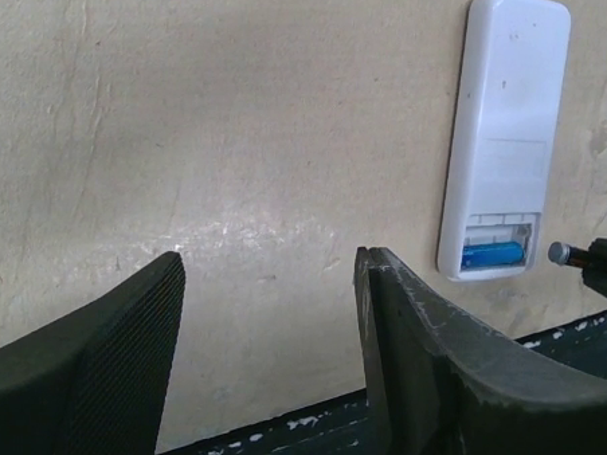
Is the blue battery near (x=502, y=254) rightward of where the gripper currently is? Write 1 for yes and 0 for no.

1

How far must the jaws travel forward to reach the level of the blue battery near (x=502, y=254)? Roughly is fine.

7 cm

